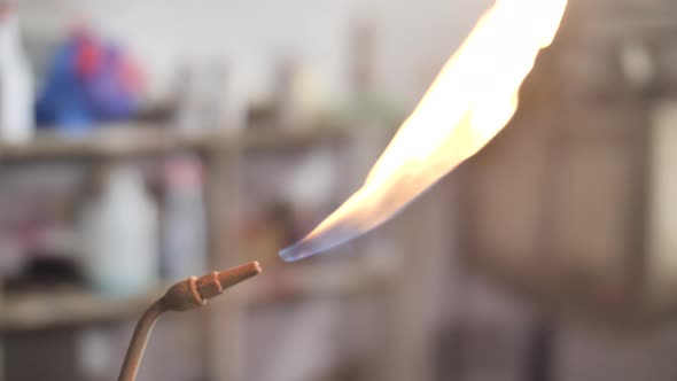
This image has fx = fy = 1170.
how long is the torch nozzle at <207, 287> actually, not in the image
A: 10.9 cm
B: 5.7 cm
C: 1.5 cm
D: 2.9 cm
B
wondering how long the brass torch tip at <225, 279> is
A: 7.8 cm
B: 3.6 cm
B
